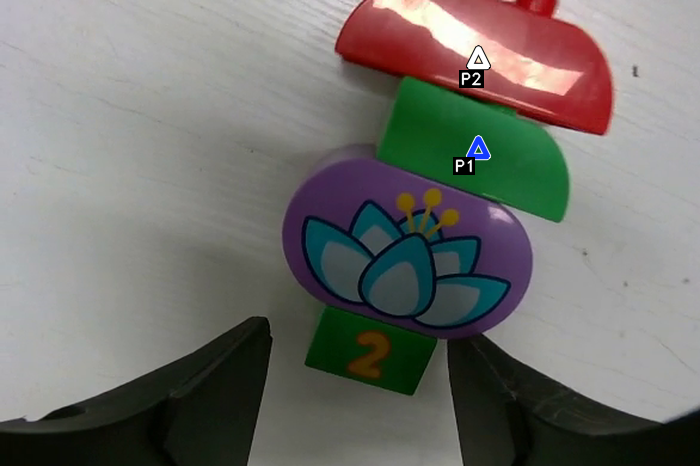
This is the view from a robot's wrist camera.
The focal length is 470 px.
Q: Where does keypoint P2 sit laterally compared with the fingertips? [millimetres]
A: 29 to the right
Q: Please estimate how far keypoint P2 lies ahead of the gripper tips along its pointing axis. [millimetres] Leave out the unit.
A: 24
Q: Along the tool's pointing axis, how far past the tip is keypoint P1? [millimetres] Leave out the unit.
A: 9
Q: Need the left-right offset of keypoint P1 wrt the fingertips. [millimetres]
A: 29 to the right
